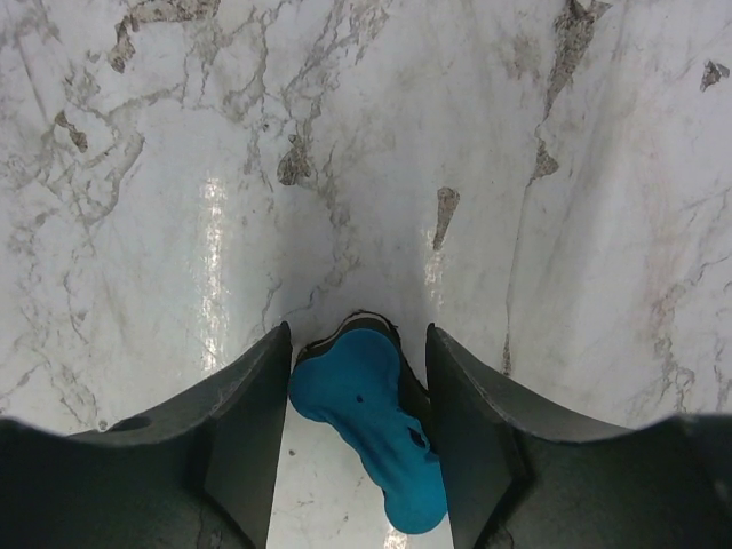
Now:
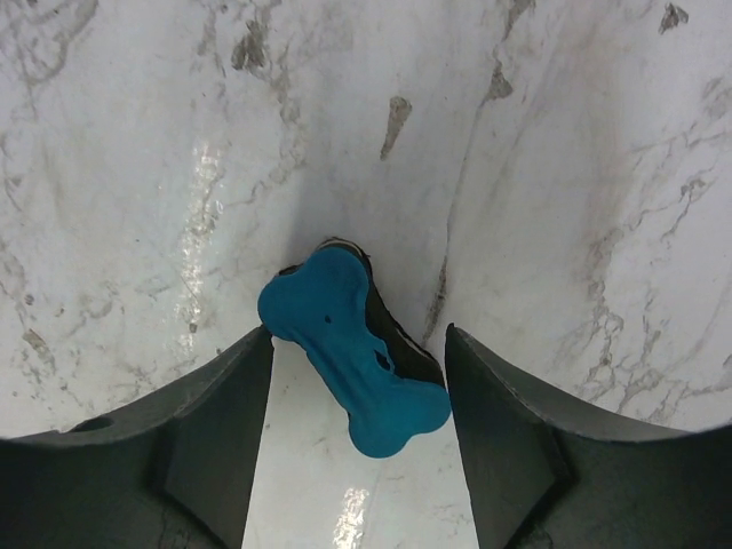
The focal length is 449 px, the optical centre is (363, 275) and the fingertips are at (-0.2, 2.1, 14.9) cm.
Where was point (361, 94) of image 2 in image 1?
[409, 189]
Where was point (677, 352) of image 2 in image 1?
out of view
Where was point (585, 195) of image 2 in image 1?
[641, 257]
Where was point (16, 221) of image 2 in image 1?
[84, 353]
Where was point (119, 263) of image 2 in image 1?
[185, 380]
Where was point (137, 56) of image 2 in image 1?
[186, 184]
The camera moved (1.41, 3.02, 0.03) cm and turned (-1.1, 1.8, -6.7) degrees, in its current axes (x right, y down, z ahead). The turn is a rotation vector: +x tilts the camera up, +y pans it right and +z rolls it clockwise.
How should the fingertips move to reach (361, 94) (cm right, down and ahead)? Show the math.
In image 1: (409, 189)
Lens distortion: small
Corrected for the turn = (409, 189) rotated by (1.1, -1.8, 6.7) degrees = (405, 185)
Disparity in y = 185 - 94 = 91 px
Pixels from centre = 185 - 275 = -90 px
Depth = (focal length * move down - pixels from centre * move ahead) / disparity = (449 * 3.02 - (-90) * 0.03) / 91 = (1355.98 - (-2.7)) / 91 = 1358.68 / 91 = 14.9 cm
Right of the camera = (x - centre x) * depth / focal length = (361 - 363) * 14.9 / 449 = -0.1 cm
Down from the camera = (y - centre y) * depth / focal length = (94 - 275) * 14.9 / 449 = -6.0 cm
Offset = (right, down, depth) - fingertips = (-0.1, -6.0, 14.9) - (-0.2, 2.1, 14.9) = (0.1, -8.1, 0.0) cm
Between the fingers? no
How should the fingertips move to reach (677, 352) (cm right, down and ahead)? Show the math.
In image 1: out of view, so can't triangulate
Depth ≈ 17.4 cm
Right of the camera = (x - centre x) * depth / focal length = (677 - 363) * 17.4 / 449 = 12.2 cm
Down from the camera = (y - centre y) * depth / focal length = (352 - 275) * 17.4 / 449 = 3.0 cm
Offset = (right, down, depth) - fingertips = (12.2, 3.0, 17.4) - (-0.2, 2.1, 14.9) = (12.4, 0.9, 2.5) cm
Between the fingers? no
